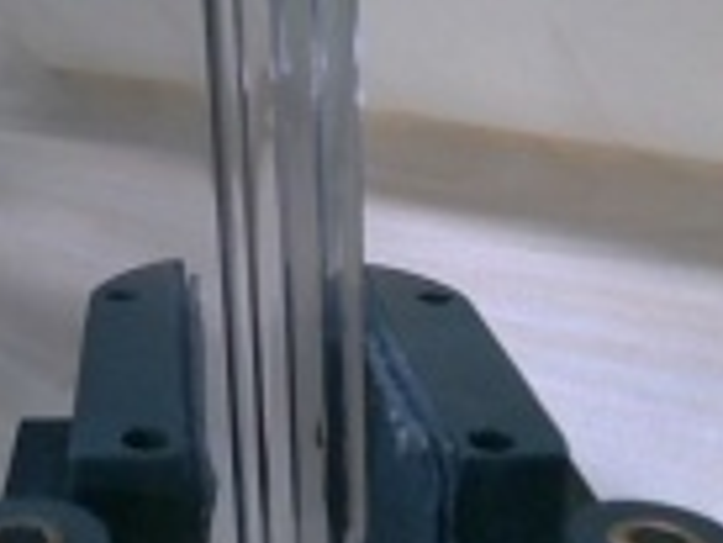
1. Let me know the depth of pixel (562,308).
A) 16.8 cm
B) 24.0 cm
B) 24.0 cm
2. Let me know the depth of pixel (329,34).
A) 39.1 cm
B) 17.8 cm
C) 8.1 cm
C) 8.1 cm
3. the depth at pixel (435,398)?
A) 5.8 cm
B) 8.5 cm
B) 8.5 cm
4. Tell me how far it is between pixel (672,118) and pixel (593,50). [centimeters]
2.2 cm
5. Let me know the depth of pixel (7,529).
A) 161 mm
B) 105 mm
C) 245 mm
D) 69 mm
D) 69 mm
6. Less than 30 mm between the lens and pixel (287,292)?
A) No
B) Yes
A) No
